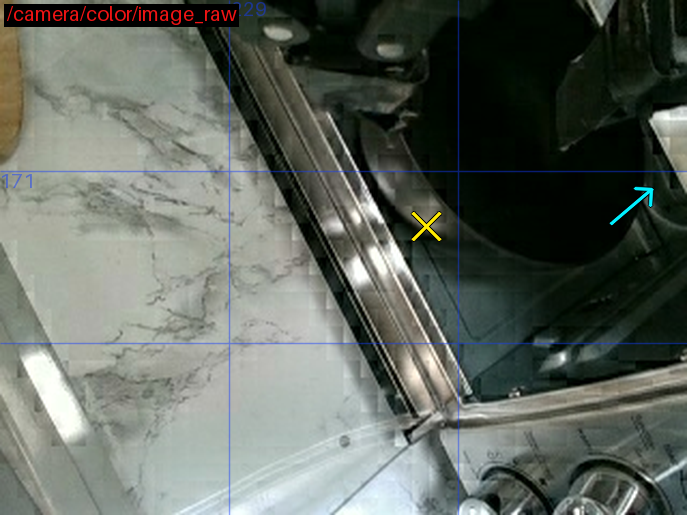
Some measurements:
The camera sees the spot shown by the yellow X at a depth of 32.0 cm.
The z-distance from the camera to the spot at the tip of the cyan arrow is 44.5 cm.
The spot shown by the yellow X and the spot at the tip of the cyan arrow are 21.2 cm apart.
